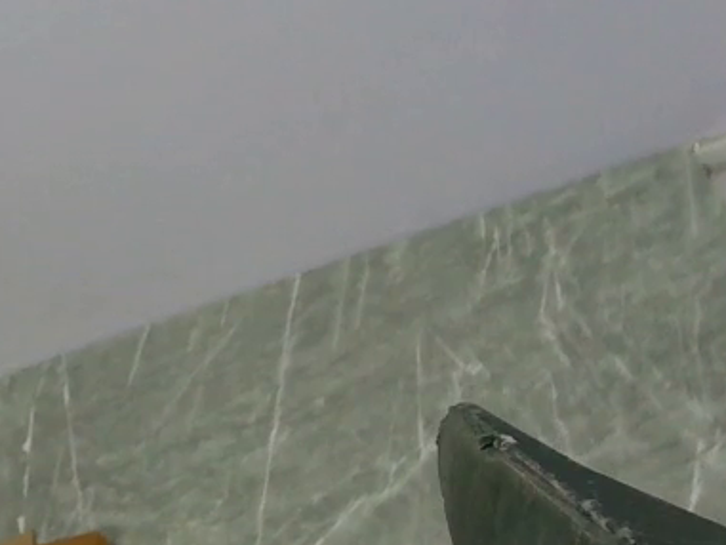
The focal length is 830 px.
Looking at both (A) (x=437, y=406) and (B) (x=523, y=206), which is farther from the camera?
(B) (x=523, y=206)

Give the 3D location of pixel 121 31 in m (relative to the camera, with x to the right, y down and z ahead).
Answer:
(-0.160, -0.159, 0.534)

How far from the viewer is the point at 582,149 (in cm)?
69.1

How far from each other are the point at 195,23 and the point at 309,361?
28.1 cm

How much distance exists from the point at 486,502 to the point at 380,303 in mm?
568

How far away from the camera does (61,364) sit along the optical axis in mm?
756

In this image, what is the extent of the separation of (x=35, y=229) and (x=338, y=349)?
0.267 metres

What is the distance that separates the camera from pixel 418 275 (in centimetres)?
69.8

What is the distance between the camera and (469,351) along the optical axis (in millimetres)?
641

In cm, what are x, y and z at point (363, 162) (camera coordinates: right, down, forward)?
(-0.3, -8.5, 65.8)

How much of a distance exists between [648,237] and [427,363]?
0.188 metres

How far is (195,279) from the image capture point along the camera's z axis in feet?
2.378

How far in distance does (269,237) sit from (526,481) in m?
0.607

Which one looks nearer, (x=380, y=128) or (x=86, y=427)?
(x=380, y=128)

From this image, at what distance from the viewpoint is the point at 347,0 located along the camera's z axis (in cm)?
55.3

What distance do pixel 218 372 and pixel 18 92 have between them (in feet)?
0.921

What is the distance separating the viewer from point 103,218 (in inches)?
25.64

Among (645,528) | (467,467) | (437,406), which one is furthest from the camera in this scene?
(437,406)

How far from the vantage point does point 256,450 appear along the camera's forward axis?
0.640 metres

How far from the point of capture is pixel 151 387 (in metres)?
0.708

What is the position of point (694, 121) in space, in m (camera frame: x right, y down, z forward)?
(0.250, -0.115, 0.689)

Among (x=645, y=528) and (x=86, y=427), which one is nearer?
(x=645, y=528)

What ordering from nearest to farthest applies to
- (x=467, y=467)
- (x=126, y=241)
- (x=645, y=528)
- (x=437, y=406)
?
(x=645, y=528) → (x=467, y=467) → (x=437, y=406) → (x=126, y=241)
